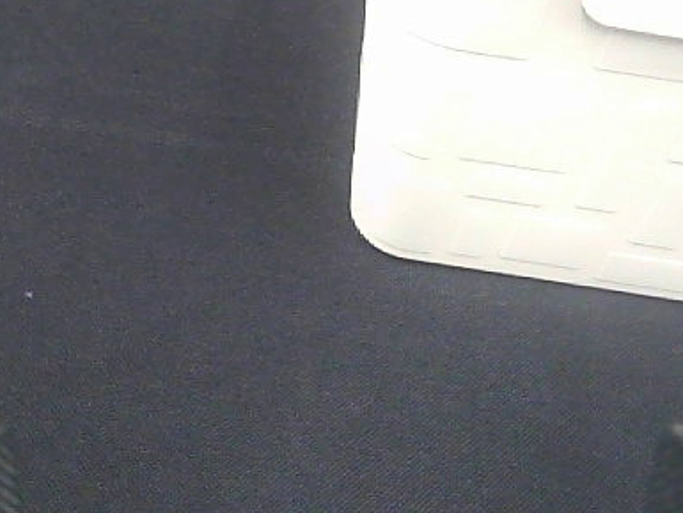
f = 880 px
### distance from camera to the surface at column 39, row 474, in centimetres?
36.0 cm

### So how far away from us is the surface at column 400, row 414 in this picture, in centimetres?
39.5 cm

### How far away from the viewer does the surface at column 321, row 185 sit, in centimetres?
47.6 cm

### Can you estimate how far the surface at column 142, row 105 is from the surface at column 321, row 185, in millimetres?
114 mm

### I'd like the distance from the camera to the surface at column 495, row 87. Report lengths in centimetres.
33.9 cm

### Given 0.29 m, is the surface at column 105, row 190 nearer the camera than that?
no

